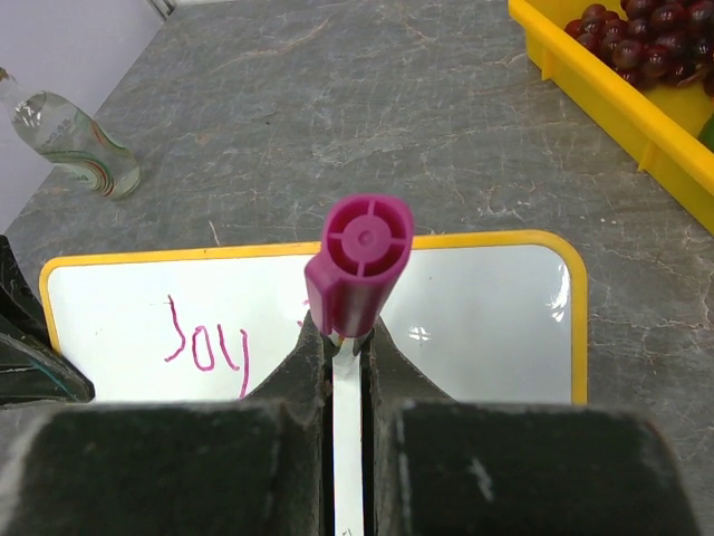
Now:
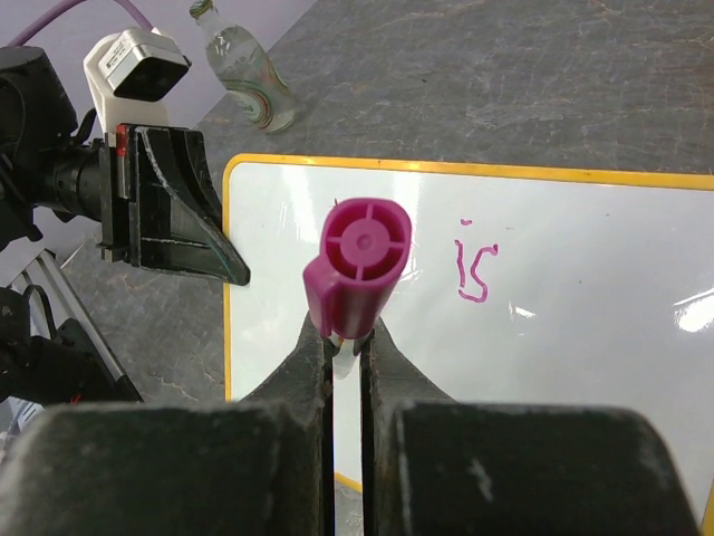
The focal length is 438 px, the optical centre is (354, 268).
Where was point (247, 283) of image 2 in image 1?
[91, 398]
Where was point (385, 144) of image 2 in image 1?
[239, 196]
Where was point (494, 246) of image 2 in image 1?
hidden
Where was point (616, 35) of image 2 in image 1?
[435, 61]
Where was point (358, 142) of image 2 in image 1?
[211, 197]
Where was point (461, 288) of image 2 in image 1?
hidden
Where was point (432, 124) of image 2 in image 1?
[282, 168]
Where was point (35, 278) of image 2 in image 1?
out of view
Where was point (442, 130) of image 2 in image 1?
[292, 173]
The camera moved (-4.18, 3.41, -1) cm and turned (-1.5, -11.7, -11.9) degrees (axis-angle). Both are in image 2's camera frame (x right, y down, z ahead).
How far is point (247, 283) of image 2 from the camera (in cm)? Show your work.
Match in image 1: (91, 398)
Lens distortion: small
Without the rotation = (91, 398) rotated by (1.5, 11.7, 11.9) degrees = (184, 331)
Shift in x = 184 − 247 = -63 px
Pixels from centre = 184 − 354 = -170 px
Depth = (focal length × move right − pixels from centre × move ahead) / shift = (438 × (-4.18) − (-170) × (-1)) / (-63) = (-1830.84 − 170) / (-63) = -2000.84 / (-63) = 31.8 cm
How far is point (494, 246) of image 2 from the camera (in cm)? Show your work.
Match in image 1: hidden, so can't triangulate
Estimated depth ≈ 21.5 cm
